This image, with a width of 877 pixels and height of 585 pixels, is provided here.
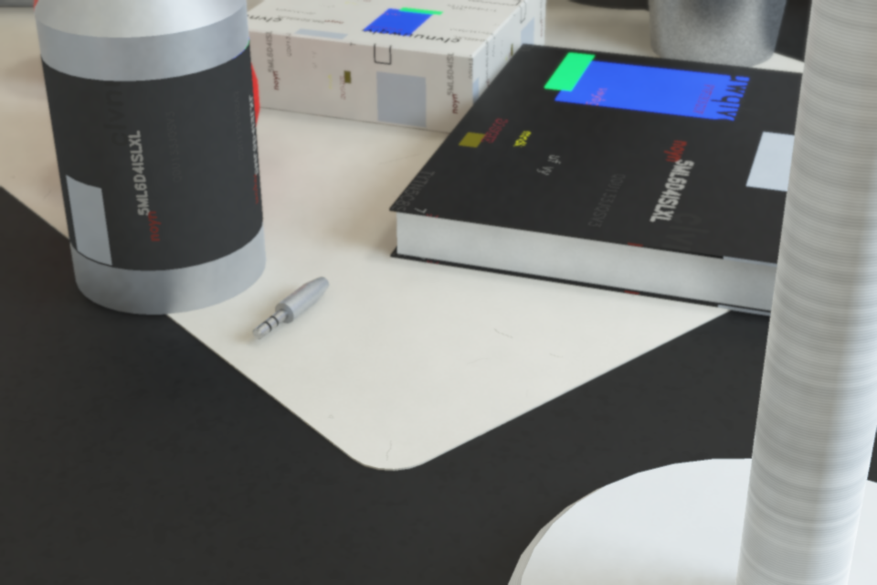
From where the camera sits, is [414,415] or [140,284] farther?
[140,284]

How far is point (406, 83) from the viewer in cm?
52.9

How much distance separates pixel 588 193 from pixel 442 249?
51 mm

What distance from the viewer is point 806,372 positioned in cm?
24.2

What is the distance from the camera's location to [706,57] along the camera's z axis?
23.20 inches

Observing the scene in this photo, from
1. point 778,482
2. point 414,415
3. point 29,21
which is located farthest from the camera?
point 29,21

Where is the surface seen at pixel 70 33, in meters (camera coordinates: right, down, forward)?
(-0.100, -0.071, 0.376)

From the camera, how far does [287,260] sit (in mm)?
445

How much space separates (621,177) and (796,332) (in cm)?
22.1

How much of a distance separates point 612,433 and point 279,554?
9.5 cm

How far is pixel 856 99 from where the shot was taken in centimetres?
21.6

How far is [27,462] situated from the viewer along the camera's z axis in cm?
35.3

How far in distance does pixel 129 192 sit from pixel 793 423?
8.61 inches

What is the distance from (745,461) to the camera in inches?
12.94

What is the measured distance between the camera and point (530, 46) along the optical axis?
0.567 metres

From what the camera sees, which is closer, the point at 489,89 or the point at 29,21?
the point at 489,89

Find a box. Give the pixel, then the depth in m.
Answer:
[386,56], 0.526 m

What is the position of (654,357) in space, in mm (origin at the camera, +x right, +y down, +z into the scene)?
(62, 19, 395)
